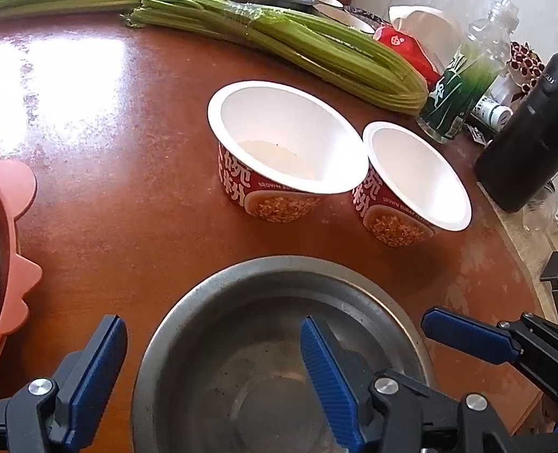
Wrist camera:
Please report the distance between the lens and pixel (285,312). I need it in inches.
Looks like 6.6 inches.

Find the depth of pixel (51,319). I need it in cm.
13.4 centimetres from the camera.

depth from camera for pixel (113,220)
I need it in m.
Close to 0.181 metres.

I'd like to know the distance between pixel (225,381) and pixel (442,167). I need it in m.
I get 0.247 metres.

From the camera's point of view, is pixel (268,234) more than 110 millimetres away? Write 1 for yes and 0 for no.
1

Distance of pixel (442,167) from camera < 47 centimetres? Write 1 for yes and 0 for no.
1

